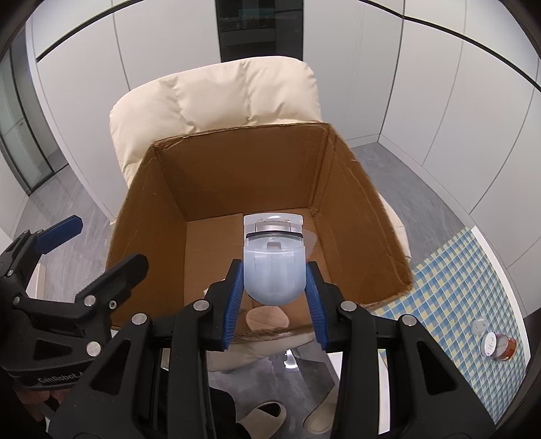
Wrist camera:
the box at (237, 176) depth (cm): 37
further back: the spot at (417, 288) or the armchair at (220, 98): armchair at (220, 98)
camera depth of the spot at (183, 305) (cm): 34
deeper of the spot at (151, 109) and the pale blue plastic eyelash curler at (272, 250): spot at (151, 109)
